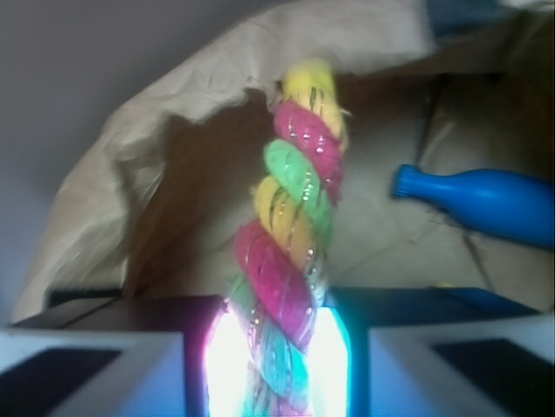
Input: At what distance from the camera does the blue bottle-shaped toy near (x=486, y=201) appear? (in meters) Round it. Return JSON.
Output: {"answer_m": 0.14}
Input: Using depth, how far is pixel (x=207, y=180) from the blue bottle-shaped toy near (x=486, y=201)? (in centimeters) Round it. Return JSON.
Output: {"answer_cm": 15}
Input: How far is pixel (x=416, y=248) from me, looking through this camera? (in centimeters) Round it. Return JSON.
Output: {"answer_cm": 17}
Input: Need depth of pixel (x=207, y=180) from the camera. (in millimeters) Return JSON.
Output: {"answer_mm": 165}
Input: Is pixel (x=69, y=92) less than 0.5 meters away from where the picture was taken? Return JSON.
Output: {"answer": true}
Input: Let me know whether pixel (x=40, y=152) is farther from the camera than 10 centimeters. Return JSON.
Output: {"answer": true}
